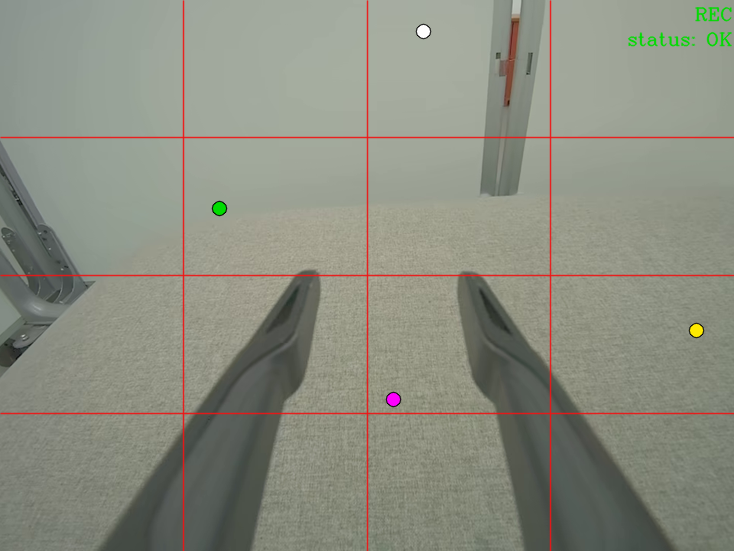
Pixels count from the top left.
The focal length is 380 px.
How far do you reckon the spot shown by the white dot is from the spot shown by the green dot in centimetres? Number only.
52.9
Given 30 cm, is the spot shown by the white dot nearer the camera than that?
no
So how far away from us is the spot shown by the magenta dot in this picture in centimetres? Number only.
22.9
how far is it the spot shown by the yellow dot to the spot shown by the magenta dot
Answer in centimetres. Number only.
21.2
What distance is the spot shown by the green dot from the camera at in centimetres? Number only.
80.8
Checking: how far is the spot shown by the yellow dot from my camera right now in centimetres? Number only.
24.4
